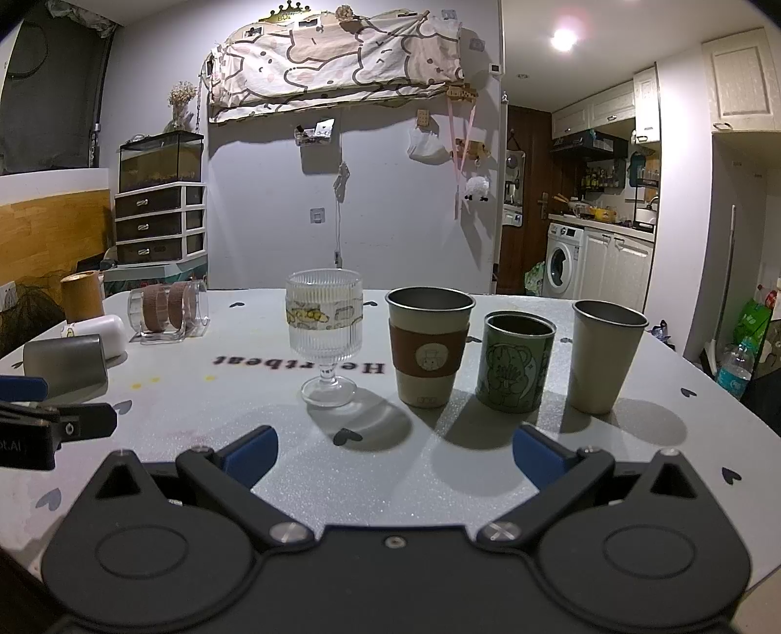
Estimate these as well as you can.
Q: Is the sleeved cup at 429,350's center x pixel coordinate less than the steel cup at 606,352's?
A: yes
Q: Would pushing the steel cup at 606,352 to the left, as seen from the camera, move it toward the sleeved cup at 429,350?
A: yes
